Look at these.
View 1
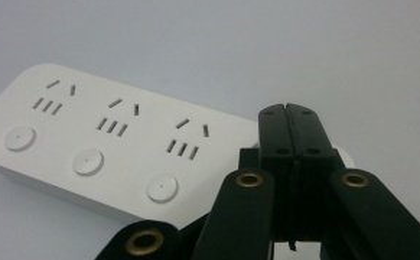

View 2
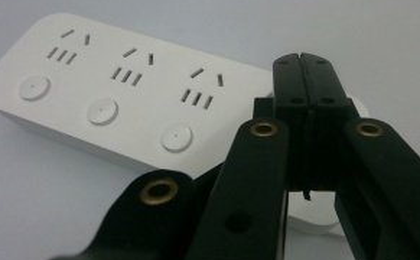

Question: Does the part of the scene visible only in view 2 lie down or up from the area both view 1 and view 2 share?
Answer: Down

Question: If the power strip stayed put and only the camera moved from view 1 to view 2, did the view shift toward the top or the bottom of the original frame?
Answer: The bottom

